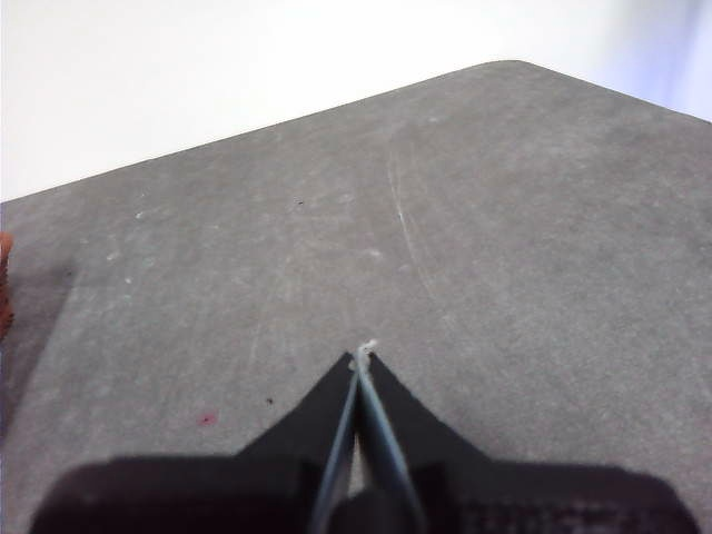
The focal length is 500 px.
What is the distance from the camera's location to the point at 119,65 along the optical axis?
0.629 metres

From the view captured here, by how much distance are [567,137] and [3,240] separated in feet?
1.633

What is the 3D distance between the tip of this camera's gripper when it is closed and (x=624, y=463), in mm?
158

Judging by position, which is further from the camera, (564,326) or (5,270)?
(5,270)

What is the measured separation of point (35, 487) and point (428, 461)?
283mm

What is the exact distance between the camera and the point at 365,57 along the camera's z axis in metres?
0.698

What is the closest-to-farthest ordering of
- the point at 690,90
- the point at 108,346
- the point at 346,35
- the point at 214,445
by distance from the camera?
1. the point at 214,445
2. the point at 108,346
3. the point at 346,35
4. the point at 690,90

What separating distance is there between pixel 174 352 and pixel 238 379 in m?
0.062

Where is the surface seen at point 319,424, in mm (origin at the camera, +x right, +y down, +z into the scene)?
(-8, 28, 89)

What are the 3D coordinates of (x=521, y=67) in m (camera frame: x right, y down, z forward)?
(0.222, -0.282, 0.717)

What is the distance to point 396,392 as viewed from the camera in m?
0.104

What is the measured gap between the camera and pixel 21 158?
2.151 feet

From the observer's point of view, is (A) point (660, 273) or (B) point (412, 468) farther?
(A) point (660, 273)

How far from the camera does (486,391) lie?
26.8 cm

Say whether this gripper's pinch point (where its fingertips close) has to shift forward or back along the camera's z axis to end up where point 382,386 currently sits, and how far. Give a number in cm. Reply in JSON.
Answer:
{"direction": "back", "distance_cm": 2.7}

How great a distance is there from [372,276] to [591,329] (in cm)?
15.2

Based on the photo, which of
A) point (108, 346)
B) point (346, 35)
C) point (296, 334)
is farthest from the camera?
point (346, 35)

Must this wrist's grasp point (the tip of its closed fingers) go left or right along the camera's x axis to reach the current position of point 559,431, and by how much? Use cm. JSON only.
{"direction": "right", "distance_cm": 9.3}

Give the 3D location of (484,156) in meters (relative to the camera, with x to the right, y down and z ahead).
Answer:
(0.119, -0.109, 0.499)

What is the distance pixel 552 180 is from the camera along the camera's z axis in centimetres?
43.3

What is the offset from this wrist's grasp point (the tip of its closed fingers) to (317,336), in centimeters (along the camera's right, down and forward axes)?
(-3.1, 2.1, 19.5)

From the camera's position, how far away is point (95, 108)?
25.49 inches

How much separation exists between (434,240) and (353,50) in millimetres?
410

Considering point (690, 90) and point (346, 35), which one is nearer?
point (346, 35)

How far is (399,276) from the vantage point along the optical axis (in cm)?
36.5

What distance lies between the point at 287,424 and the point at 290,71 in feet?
2.192

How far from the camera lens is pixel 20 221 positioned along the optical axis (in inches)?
23.66
